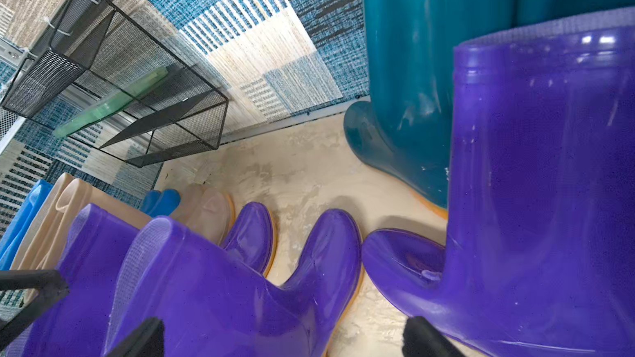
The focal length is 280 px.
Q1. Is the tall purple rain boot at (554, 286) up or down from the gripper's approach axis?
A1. Down

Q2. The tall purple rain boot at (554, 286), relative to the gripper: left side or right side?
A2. Right

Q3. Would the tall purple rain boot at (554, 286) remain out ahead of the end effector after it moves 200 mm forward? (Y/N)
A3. N

